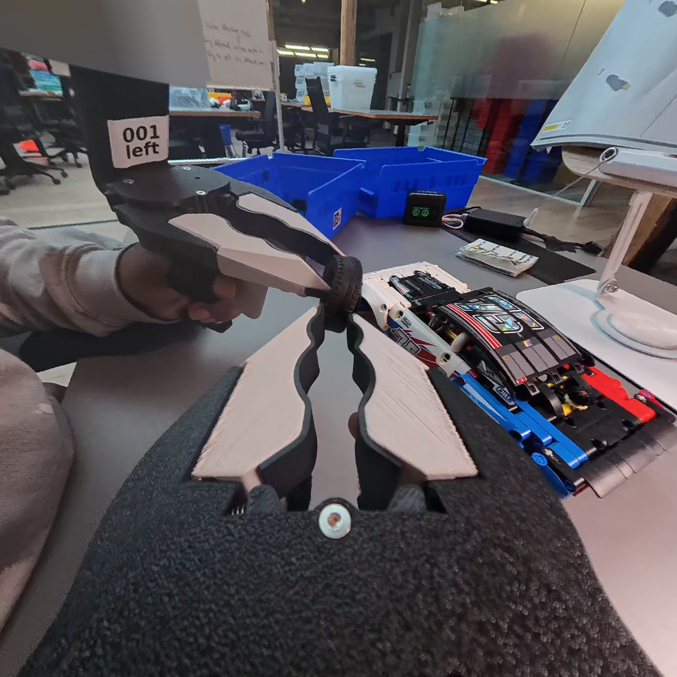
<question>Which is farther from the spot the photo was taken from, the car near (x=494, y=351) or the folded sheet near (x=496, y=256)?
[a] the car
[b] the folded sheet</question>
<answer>[b]</answer>
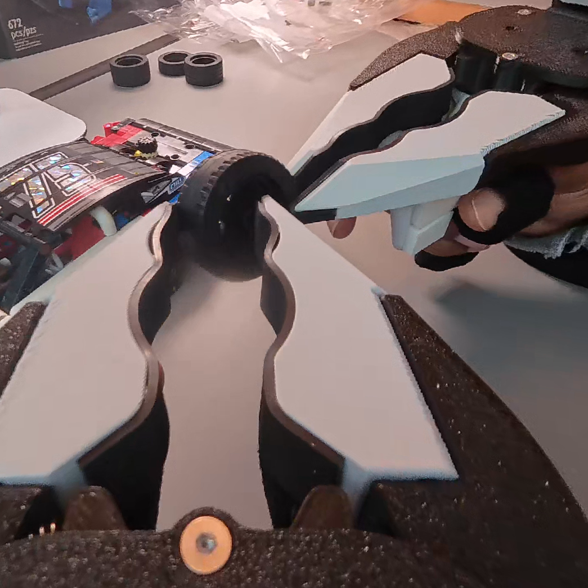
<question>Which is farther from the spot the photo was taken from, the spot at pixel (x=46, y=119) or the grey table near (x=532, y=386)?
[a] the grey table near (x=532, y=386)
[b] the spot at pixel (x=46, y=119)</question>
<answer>[b]</answer>
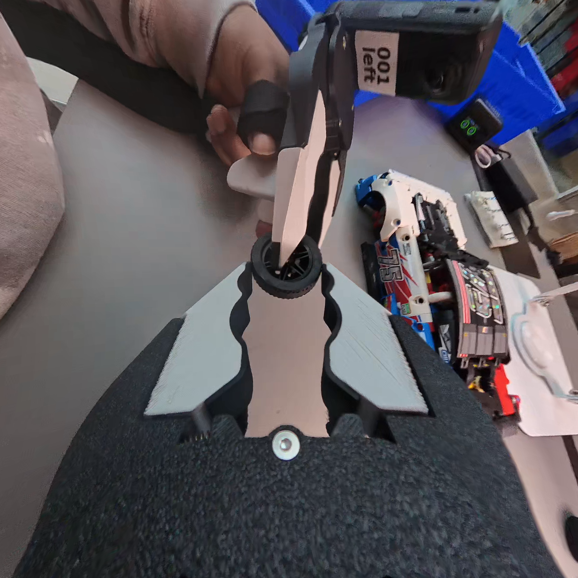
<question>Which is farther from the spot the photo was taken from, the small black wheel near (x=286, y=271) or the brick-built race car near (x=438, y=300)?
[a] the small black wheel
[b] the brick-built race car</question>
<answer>[b]</answer>
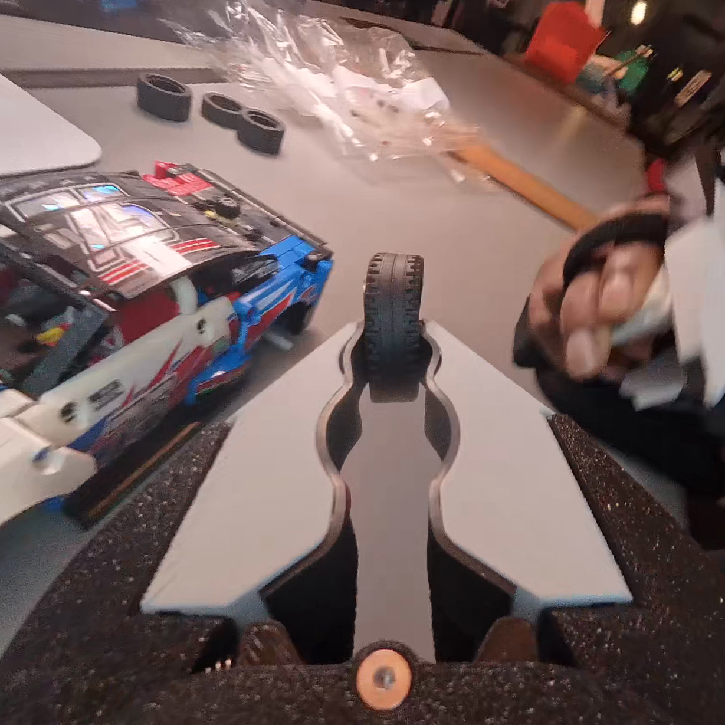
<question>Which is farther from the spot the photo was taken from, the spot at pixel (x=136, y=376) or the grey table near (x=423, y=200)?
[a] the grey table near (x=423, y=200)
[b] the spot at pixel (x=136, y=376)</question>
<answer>[a]</answer>
